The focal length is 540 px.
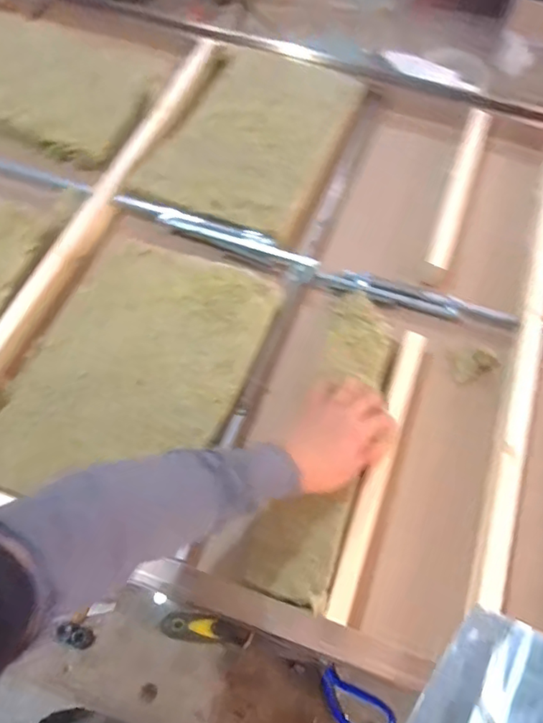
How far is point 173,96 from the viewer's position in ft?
3.215

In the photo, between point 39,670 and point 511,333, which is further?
point 511,333

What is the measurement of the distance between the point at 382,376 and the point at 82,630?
19.78 inches

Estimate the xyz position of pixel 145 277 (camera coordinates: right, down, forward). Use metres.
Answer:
(-0.178, -0.116, 0.774)

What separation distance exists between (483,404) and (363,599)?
0.303 meters

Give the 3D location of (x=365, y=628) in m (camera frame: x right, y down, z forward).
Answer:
(0.106, 0.301, 0.589)

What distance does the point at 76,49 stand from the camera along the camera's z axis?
3.297 feet

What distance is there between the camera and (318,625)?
0.595 meters

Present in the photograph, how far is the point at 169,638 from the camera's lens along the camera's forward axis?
64.4 centimetres

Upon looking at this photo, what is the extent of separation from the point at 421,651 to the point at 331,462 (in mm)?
225

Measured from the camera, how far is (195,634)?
25.05 inches

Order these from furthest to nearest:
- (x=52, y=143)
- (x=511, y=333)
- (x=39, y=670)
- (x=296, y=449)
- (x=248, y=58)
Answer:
1. (x=248, y=58)
2. (x=52, y=143)
3. (x=511, y=333)
4. (x=39, y=670)
5. (x=296, y=449)

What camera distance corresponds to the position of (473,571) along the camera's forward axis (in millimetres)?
606

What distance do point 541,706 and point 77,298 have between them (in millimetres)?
704

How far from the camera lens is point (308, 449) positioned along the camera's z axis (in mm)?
582

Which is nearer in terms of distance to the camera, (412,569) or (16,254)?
(412,569)

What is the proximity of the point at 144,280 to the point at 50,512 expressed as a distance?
0.476m

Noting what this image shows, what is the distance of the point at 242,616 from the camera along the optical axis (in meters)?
0.604

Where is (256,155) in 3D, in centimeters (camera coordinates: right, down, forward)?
(-2.4, -33.4, 91.1)

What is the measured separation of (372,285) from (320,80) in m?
0.469

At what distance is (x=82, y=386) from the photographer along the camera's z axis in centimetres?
68.0

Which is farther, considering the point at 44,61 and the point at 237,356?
the point at 44,61

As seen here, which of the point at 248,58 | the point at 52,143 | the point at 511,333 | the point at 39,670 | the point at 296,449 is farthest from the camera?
the point at 248,58
